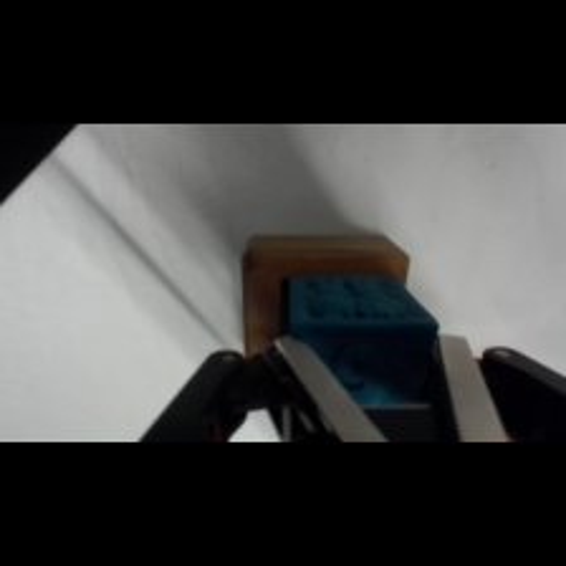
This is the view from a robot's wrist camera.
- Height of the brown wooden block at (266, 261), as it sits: 3.9 centimeters
